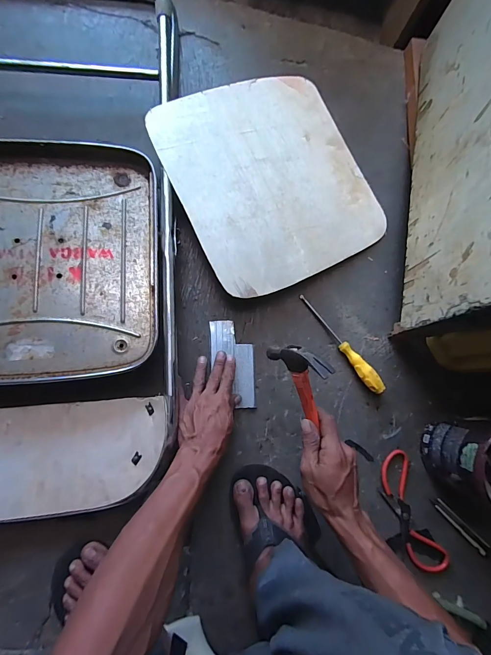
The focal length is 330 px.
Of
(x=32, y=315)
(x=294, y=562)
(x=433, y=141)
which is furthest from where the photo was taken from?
(x=433, y=141)

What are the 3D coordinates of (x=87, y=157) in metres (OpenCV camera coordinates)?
(-0.272, -0.294, 0.562)

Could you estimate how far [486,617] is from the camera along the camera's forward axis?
1.819 ft

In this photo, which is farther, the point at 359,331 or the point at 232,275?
the point at 359,331

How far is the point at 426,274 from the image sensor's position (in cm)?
51.1

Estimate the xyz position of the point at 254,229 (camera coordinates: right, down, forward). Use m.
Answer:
(0.016, -0.170, 0.566)

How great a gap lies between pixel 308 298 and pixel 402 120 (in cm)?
42.6

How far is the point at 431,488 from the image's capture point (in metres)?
0.58

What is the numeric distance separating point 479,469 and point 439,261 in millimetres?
299

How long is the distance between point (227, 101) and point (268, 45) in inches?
8.41

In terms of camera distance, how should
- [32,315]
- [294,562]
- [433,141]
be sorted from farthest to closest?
[433,141]
[32,315]
[294,562]

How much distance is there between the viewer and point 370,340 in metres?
0.61

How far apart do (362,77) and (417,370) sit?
23.60 inches

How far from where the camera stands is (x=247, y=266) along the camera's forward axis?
55.4cm

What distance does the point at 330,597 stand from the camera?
285 mm

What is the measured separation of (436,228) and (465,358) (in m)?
0.24

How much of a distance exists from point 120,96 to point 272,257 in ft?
1.46

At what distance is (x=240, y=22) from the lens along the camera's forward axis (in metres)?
0.68

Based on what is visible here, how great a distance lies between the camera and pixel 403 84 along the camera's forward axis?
2.221ft

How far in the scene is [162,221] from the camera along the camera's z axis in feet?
1.75

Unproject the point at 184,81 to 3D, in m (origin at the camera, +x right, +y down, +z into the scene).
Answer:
(-0.119, -0.479, 0.636)

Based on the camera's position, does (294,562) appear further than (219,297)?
No

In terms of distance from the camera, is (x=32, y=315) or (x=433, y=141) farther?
(x=433, y=141)
